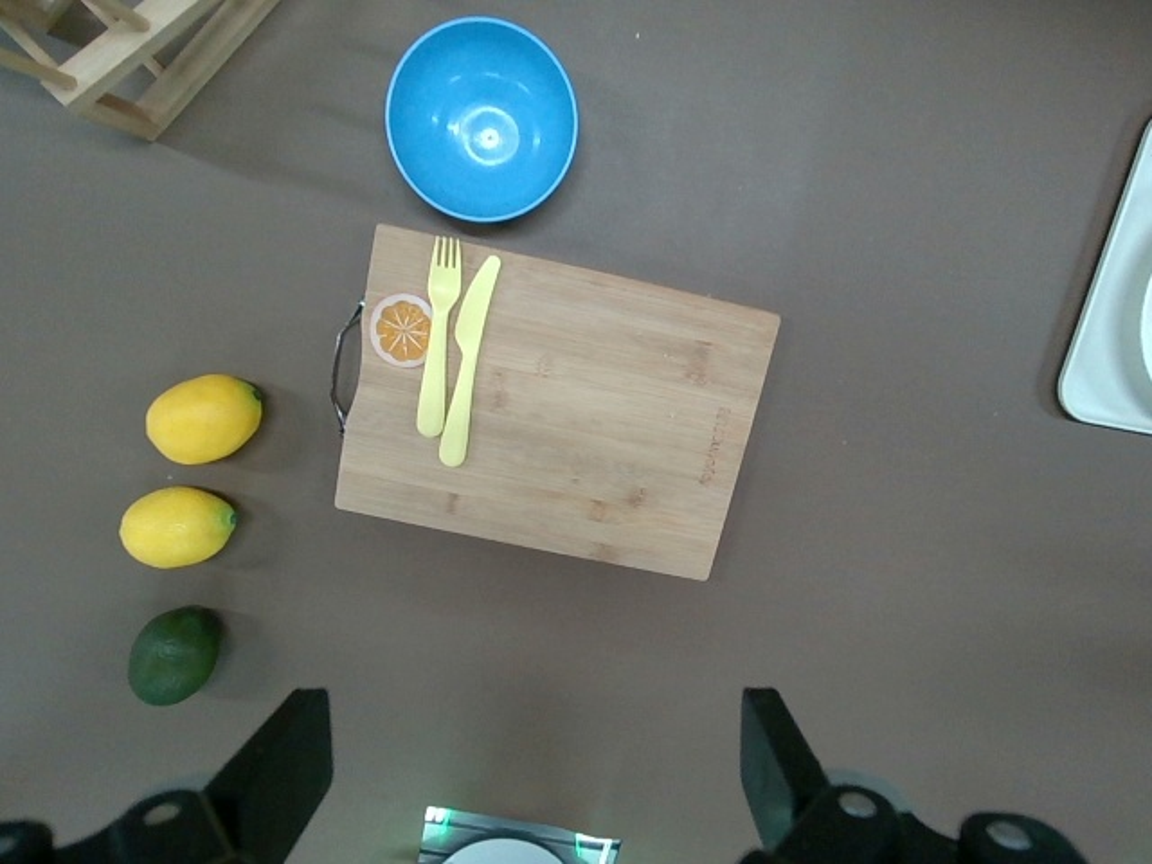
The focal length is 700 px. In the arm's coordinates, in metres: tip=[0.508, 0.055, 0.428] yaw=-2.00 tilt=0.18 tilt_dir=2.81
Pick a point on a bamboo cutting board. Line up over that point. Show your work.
Bamboo cutting board: at (557, 422)
Going straight down, the gripper lands at: (559, 382)
Error right in the picture ≈ -0.002 m
Error up in the picture ≈ -0.033 m
Picture right, in the arm's axes = (cos(yaw), sin(yaw)) = (cos(-2.00), sin(-2.00)) = (-0.416, -0.909)
Picture up, in the arm's axes = (-sin(yaw), cos(yaw)) = (0.909, -0.416)
Move = error right × picture right + error up × picture up = -0.002 × (-0.416, -0.909) + (-0.033) × (0.909, -0.416) = (-0.029, 0.016) m
New position = tip + move = (0.508, 0.055) + (-0.029, 0.016) = (0.479, 0.071) m
Length of the move = √((-0.029)² + 0.016²) = 0.033 m
Lined up before the move (within 0.02 m)? 0.033 ≥ 0.02, so no
